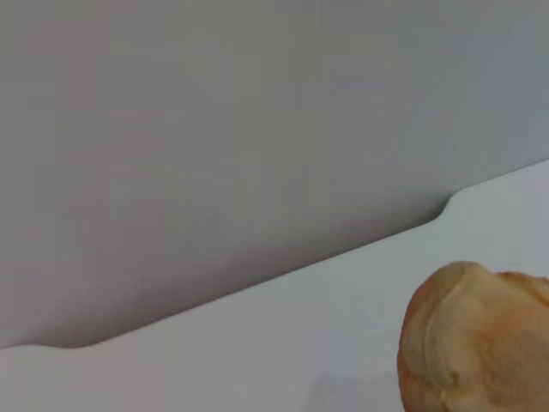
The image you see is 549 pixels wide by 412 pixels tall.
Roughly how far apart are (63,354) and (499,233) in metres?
0.370

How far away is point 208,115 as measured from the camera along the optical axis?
1.083 feet

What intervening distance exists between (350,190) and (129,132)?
198mm

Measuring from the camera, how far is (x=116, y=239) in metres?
0.359

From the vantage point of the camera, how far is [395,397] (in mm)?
348

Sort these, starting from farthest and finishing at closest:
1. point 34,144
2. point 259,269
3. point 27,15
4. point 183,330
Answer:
point 259,269
point 183,330
point 34,144
point 27,15

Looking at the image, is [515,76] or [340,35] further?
[515,76]

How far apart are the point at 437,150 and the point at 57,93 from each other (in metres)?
0.312

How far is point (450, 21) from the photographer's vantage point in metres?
0.372

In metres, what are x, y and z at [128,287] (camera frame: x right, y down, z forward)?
(-0.105, 0.060, 0.392)

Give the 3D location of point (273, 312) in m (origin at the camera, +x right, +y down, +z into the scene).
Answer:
(0.003, 0.080, 0.401)

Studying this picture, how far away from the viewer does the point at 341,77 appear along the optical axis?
35.9 cm

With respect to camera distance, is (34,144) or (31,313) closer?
(34,144)

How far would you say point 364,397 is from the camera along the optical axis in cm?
34.8

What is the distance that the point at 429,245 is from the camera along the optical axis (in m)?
0.456

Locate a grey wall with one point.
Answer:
[258,130]

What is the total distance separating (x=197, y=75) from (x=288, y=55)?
6.0 centimetres

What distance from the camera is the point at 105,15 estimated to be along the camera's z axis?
0.267 metres
